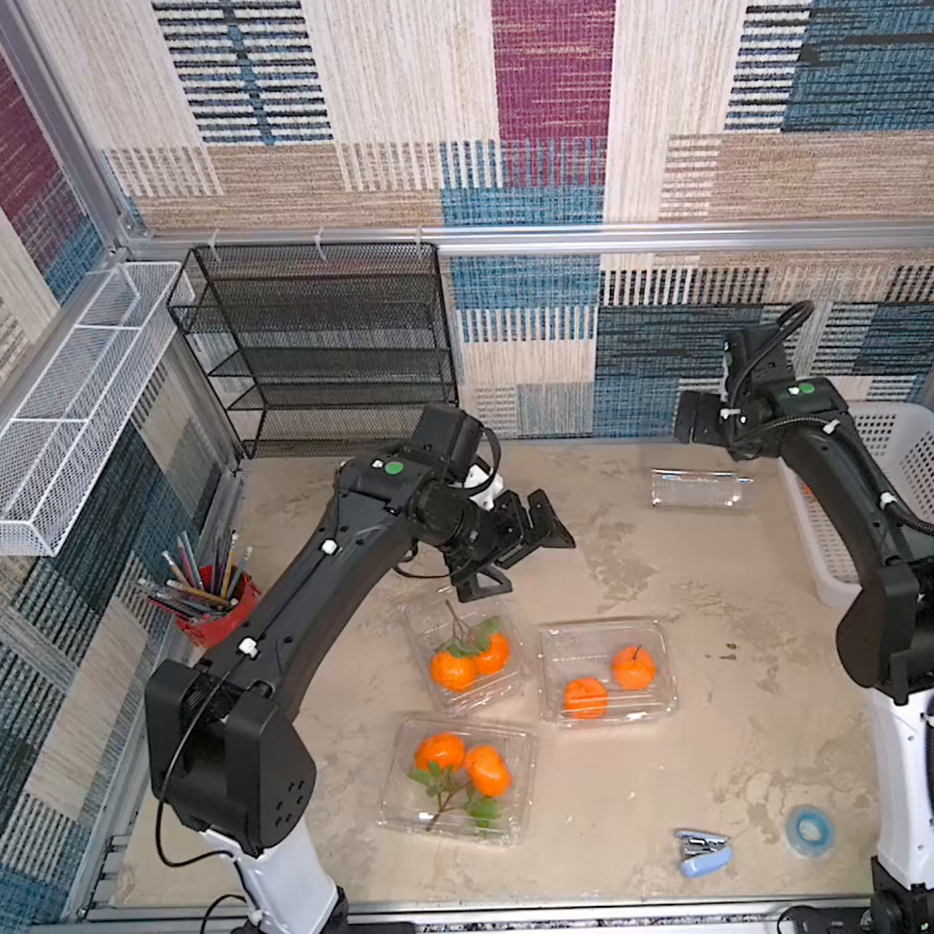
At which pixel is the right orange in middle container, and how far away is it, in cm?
(633, 667), 91.3 cm
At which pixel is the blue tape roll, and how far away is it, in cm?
(810, 832), 83.0 cm
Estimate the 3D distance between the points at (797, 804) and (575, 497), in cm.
55.1
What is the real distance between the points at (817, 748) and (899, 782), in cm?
25.8
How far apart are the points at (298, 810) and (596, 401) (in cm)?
85.0
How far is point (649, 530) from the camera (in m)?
1.110
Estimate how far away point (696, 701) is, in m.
0.938
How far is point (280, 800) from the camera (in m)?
0.481
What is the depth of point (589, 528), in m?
1.116
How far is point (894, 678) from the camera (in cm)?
61.1
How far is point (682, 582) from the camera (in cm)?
105.2
